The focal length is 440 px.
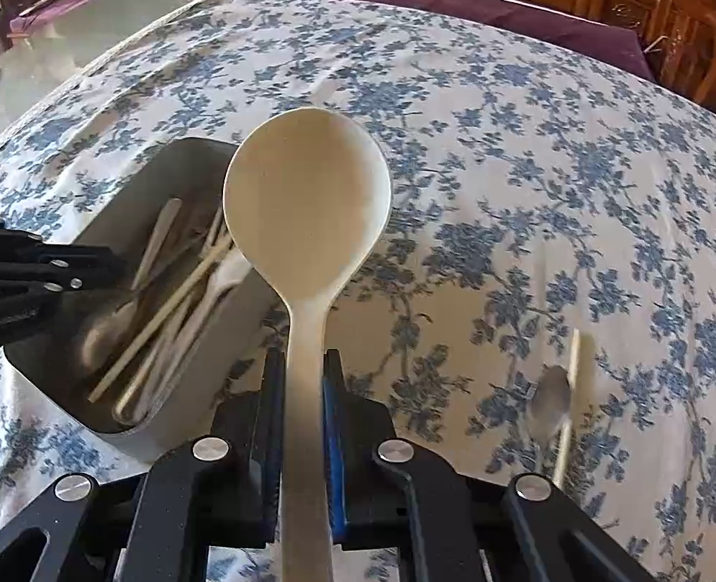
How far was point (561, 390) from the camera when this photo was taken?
255 millimetres

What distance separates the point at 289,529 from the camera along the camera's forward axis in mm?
89

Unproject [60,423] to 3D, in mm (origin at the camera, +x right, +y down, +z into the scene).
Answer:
(-185, 89, 227)

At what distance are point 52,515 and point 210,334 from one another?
16.2 cm

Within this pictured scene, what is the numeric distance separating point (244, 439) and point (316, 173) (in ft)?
0.306

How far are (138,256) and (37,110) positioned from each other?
1.185 feet

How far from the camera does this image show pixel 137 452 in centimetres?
20.3

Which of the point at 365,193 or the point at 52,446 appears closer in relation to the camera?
the point at 365,193

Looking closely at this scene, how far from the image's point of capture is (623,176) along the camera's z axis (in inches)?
14.90

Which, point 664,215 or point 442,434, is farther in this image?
point 664,215

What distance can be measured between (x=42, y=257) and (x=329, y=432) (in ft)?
0.554

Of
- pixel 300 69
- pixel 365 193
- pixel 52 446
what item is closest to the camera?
pixel 365 193

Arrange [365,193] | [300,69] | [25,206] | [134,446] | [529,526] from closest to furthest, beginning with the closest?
[529,526] → [365,193] → [134,446] → [25,206] → [300,69]

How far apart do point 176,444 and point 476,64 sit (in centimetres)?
51.9

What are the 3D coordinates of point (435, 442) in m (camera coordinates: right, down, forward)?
(0.045, 0.085, 0.238)

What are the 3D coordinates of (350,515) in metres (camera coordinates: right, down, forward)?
(0.000, 0.040, 0.072)

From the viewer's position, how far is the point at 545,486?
2.89 inches

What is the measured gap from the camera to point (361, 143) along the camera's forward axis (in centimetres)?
14.5

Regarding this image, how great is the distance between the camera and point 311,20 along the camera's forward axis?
0.559 metres

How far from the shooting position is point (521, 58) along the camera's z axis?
0.508 m

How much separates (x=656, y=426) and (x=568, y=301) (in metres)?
0.113

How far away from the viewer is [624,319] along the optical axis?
0.286 metres

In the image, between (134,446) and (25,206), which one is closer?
(134,446)
